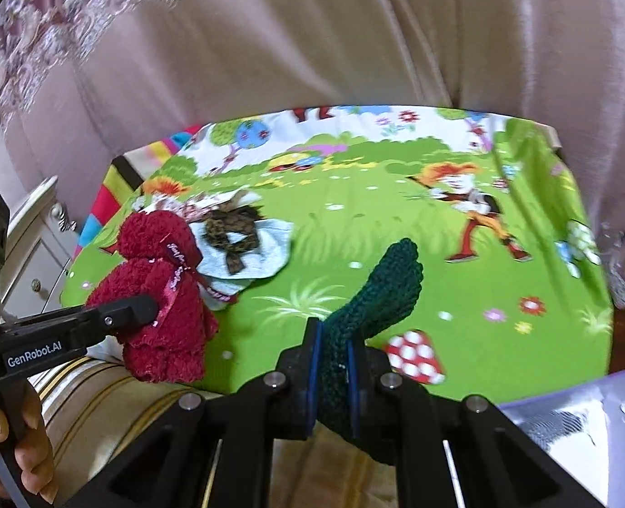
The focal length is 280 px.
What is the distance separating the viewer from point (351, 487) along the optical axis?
134 mm

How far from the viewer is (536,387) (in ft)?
0.57

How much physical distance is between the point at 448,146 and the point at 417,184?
172mm

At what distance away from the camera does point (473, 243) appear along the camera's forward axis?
1.032 ft

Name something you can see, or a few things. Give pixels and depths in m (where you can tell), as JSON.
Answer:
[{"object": "striped cushion", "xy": [118, 401], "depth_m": 0.188}, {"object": "purple-rimmed container", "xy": [603, 433]}, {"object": "white cabinet", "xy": [36, 251]}, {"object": "dark green knitted sock", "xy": [386, 288]}, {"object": "grey-blue cloth", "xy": [258, 251], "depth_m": 0.334}, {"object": "leopard-print band", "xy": [236, 233]}]

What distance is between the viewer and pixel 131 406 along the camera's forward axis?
187mm

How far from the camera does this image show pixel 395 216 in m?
0.38

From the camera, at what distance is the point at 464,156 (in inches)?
18.44

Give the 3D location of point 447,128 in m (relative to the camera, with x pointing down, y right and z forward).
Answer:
(-0.286, 0.301, 0.535)

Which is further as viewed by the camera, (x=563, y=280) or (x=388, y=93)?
(x=388, y=93)

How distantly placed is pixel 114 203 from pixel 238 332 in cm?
43.6

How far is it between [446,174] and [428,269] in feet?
0.77

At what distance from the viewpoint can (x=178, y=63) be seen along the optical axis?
20.58 inches

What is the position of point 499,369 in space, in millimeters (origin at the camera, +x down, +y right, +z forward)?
(108, 170, 200)

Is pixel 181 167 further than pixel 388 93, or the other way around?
pixel 181 167

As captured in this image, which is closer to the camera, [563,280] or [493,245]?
[563,280]

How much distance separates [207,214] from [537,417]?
418mm

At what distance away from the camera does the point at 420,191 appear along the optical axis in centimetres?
41.4
